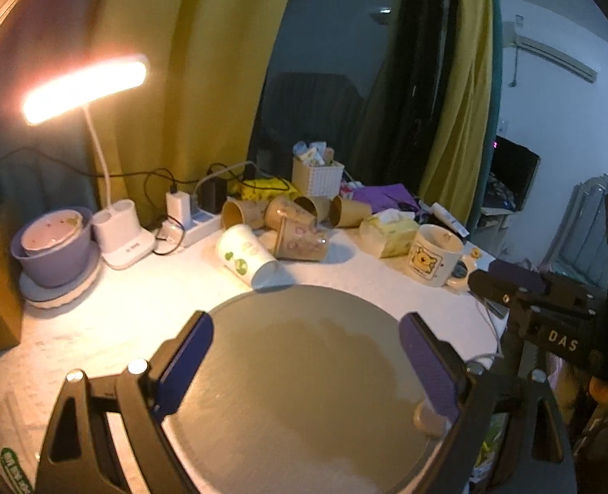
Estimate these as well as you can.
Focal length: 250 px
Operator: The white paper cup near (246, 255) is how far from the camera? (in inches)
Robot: About 13.8 inches
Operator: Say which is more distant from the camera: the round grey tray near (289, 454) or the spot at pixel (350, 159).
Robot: The spot at pixel (350, 159)
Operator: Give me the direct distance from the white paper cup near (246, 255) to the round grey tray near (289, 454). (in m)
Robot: About 0.258 meters
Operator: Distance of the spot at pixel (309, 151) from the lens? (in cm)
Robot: About 55.1 centimeters
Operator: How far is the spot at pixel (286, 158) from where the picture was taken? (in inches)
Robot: About 28.5 inches
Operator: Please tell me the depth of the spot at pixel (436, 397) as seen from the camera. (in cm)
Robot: About 7.4 centimeters
